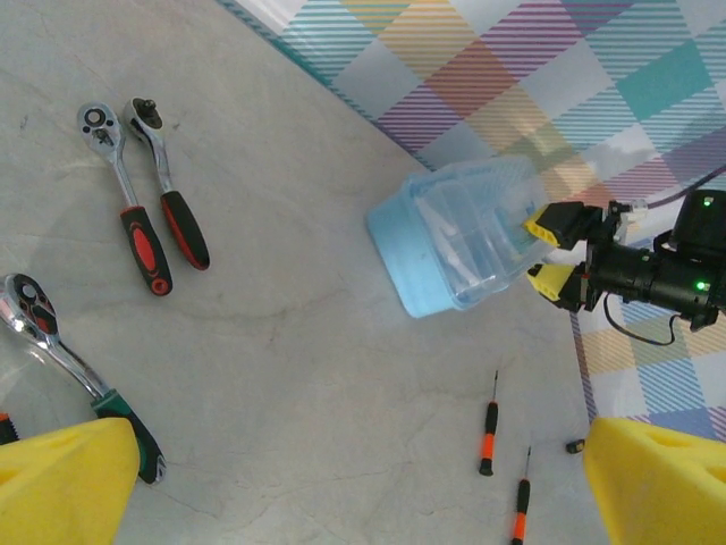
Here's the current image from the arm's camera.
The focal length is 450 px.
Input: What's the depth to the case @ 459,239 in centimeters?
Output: The case @ 459,239 lies at roughly 47 cm from the camera.
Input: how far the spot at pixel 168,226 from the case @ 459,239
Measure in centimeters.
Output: The segment joining the spot at pixel 168,226 and the case @ 459,239 has a length of 29 cm.
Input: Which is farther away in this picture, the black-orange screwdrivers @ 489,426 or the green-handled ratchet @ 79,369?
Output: Of the black-orange screwdrivers @ 489,426 and the green-handled ratchet @ 79,369, the more remote from the camera is the black-orange screwdrivers.
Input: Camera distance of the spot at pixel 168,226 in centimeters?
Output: The camera is separated from the spot at pixel 168,226 by 35 cm.
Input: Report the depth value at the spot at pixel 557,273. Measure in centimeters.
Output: The distance between the lens and the spot at pixel 557,273 is 57 cm.
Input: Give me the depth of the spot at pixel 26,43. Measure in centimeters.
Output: The camera is separated from the spot at pixel 26,43 by 32 cm.
